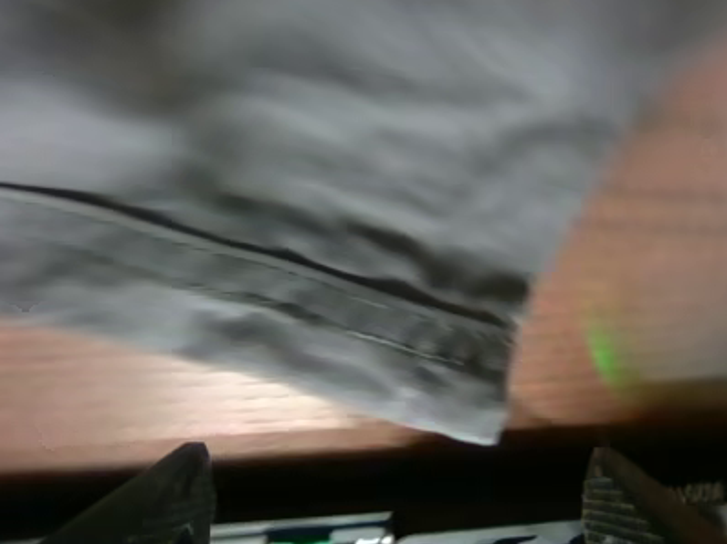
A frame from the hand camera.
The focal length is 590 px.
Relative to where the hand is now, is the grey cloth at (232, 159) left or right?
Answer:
left
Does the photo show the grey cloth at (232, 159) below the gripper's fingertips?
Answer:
no
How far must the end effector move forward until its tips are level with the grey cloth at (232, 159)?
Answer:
1.2 in
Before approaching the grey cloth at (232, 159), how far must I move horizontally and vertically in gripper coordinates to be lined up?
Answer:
left: 1.1 in; up: 1.9 in
